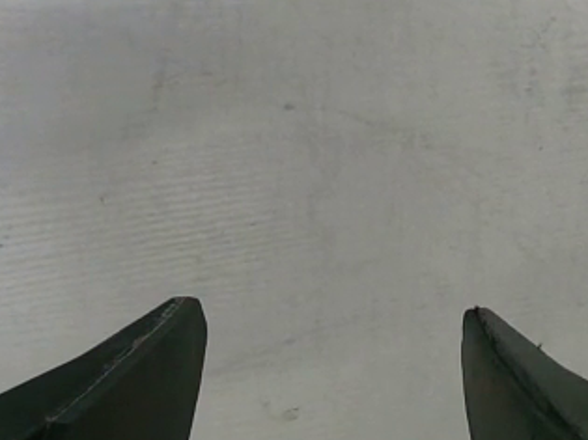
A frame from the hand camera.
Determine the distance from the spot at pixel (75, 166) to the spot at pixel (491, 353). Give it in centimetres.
18.6 centimeters
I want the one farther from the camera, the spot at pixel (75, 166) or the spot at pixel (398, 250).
the spot at pixel (398, 250)
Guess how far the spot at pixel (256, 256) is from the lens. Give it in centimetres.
28.9 centimeters
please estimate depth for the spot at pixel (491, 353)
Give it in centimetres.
11.5 centimeters
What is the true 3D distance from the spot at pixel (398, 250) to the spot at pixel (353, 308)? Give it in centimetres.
3.1 centimeters
